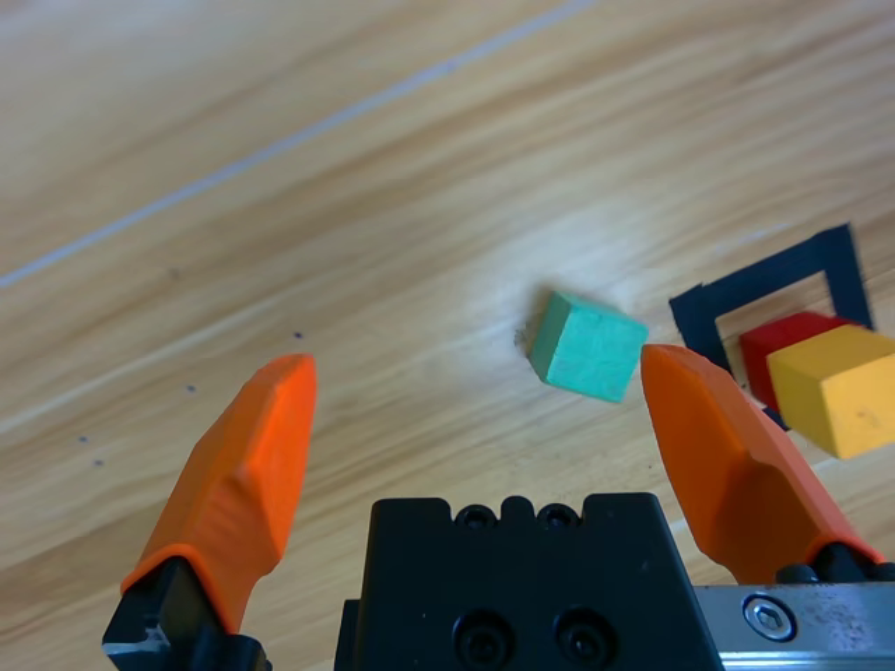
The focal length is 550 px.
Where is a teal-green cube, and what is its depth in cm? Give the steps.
Position in the image: (585, 350)
Opposite edges: (571, 391), (602, 307)
Size in pixels = √((602 − 571)² + (391 − 307)²) = 90 px
Actual size ≈ 4.2 cm
Depth = focal length × actual size / size in pixels = 550 × 4.2 / 90 = 25.7 cm
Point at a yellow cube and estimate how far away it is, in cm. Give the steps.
Position in the image: (834, 378)
Opposite edges: (824, 333), (859, 454)
Size in pixels = √((859 − 824)² + (454 − 333)²) = 126 px
Actual size ≈ 5.6 cm
Depth = focal length × actual size / size in pixels = 550 × 5.6 / 126 = 24.4 cm
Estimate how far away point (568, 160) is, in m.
0.276
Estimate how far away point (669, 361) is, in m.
0.123
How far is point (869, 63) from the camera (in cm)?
26.8
